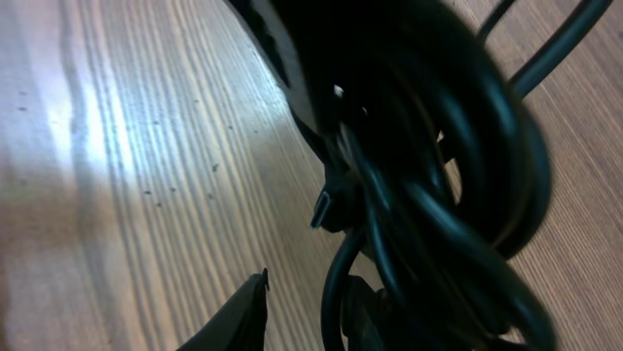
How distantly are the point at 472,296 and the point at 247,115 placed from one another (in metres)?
0.213

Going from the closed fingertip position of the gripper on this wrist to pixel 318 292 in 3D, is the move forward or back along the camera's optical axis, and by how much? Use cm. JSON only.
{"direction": "forward", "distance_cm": 12.9}

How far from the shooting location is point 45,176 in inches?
9.87

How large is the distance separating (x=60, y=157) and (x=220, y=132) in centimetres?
13.3

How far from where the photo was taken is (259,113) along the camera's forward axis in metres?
0.248

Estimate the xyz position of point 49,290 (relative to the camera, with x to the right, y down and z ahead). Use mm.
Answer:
(-196, 87, 236)

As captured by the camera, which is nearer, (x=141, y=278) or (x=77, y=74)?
(x=141, y=278)

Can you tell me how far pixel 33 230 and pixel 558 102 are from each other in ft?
1.361

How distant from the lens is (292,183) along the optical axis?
0.237m

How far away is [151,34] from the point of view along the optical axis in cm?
26.5

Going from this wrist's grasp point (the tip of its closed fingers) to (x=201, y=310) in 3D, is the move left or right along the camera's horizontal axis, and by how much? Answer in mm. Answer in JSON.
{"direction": "left", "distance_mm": 77}

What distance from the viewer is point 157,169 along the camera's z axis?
0.806ft

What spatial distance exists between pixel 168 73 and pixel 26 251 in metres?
0.176

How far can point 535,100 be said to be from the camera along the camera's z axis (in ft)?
0.777

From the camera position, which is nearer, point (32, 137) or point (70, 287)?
point (70, 287)

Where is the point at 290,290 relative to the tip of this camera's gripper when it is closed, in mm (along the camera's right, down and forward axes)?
(-12, 47, 131)

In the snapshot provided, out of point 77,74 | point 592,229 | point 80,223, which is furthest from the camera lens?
point 77,74

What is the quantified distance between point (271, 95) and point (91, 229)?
173mm

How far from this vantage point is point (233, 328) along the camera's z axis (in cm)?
6.2

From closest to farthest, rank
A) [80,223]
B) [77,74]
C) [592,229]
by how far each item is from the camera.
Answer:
1. [592,229]
2. [80,223]
3. [77,74]

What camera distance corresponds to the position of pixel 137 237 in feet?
0.781

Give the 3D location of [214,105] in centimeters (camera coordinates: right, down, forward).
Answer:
(-7.4, -5.5, 25.1)

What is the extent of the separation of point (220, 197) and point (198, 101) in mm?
80

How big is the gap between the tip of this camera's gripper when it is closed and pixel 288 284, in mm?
139

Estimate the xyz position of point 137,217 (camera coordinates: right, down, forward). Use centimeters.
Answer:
(-13.1, 3.3, 24.0)

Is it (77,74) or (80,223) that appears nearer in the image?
(80,223)

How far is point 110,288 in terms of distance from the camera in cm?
23.3
